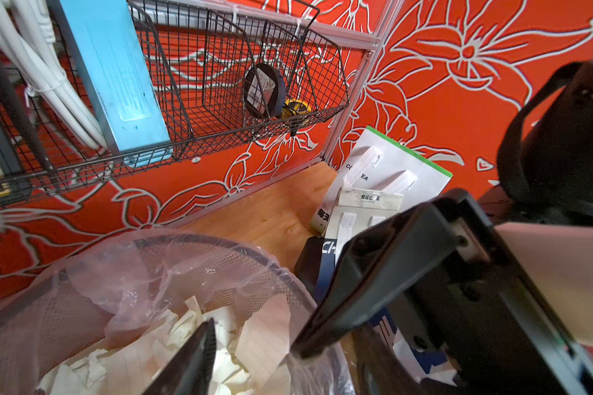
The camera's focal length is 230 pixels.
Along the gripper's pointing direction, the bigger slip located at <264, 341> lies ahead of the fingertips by 7 cm.
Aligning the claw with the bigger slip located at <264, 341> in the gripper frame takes 2 cm to the left and 11 cm down.
